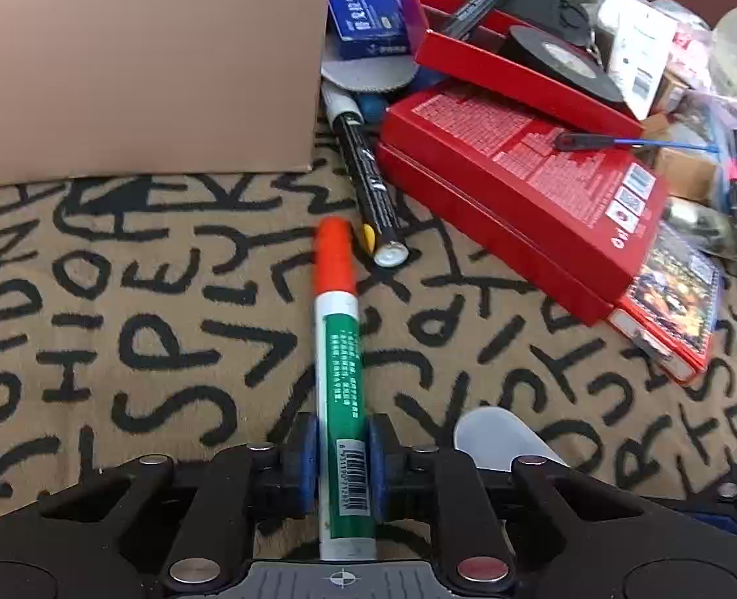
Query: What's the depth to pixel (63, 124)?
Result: 0.189m or so.
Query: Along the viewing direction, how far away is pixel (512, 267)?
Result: 0.229m or so.
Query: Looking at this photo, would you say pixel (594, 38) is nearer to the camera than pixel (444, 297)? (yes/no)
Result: no
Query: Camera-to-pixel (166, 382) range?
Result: The camera is 0.165m from pixel (166, 382).
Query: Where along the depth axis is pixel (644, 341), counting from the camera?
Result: Roughly 0.210m from the viewpoint.
